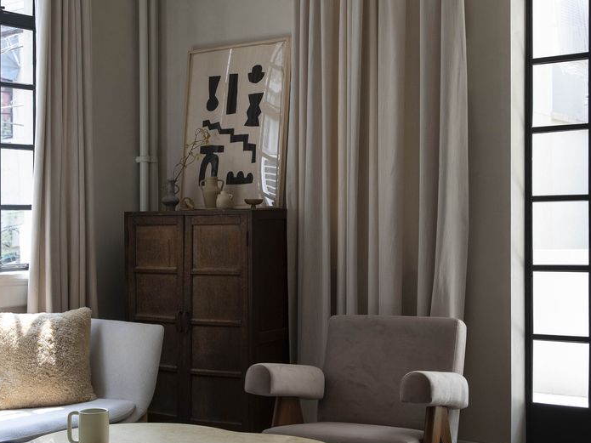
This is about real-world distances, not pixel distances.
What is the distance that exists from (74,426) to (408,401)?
138 centimetres

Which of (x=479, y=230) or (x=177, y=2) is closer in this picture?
(x=479, y=230)

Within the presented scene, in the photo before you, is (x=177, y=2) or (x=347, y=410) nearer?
(x=347, y=410)

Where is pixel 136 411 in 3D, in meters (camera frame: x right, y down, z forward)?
(-0.79, 0.94, 4.22)

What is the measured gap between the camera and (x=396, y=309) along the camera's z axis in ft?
14.6

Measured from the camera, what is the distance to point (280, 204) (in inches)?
196

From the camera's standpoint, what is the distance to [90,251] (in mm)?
5008

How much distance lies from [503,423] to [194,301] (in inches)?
67.4

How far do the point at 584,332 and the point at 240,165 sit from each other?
2100 mm

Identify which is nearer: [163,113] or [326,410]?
[326,410]

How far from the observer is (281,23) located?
5095 mm

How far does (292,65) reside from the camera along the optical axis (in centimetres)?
497

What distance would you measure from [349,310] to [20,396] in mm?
1723

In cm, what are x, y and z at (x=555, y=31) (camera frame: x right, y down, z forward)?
(132, -97, 452)

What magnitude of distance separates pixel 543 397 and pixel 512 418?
243 millimetres

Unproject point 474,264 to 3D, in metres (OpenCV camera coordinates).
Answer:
(0.90, 0.21, 4.46)

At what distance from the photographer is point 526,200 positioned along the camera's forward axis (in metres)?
4.52

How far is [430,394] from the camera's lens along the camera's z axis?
3569 millimetres

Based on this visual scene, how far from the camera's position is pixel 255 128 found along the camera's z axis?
202 inches

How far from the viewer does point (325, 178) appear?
4.71 metres

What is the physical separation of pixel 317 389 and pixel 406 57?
180cm
